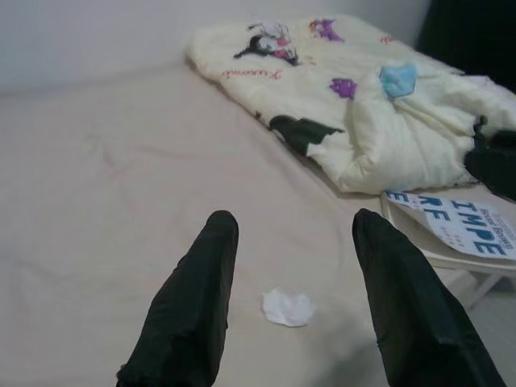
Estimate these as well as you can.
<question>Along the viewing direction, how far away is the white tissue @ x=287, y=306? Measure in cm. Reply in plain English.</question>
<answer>The camera is separated from the white tissue @ x=287, y=306 by 46 centimeters.</answer>
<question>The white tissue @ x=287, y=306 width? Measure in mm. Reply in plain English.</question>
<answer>A gripper closing on the white tissue @ x=287, y=306 needs an opening of about 47 millimeters.</answer>
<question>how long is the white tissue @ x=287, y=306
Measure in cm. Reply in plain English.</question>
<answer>The maximum extent of the white tissue @ x=287, y=306 is roughly 7 centimeters.</answer>
